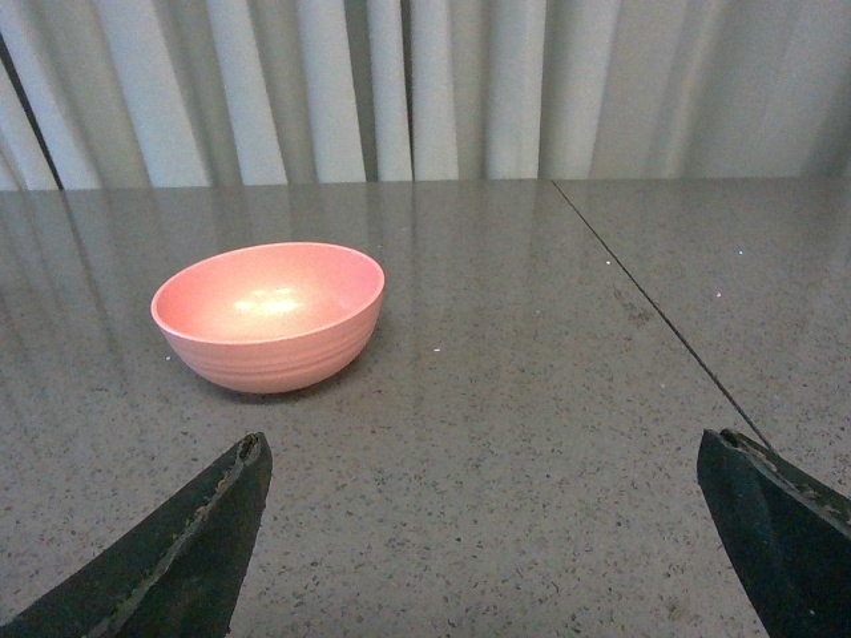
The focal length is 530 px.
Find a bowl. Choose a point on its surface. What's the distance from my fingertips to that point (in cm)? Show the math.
Where the fingertips would meet: pixel (468, 444), depth ≈ 10.0 cm
Bowl: pixel (273, 318), depth ≈ 37.8 cm
Ahead = object depth − fingertip depth = 37.8 − 10.0 = 27.8 cm
Right of the fingertips ≈ -11.7 cm
Down from the fingertips ≈ -2.7 cm
Straight-line distance = √(ahead² + right² + down²) = √(27.8² + (-11.7)² + (-2.7)²) = 30.3 cm
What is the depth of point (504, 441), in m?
0.277
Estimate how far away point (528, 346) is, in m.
0.358
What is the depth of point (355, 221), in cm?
58.4
